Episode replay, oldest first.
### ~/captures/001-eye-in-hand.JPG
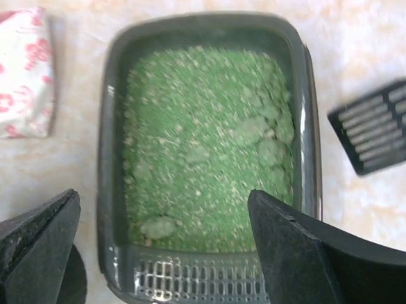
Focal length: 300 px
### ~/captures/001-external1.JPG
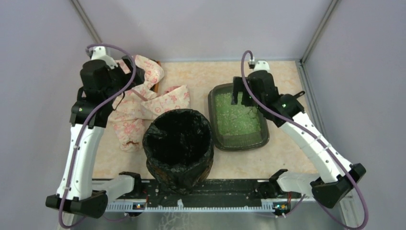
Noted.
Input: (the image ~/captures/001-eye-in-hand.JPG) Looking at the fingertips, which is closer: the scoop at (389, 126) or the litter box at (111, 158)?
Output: the litter box
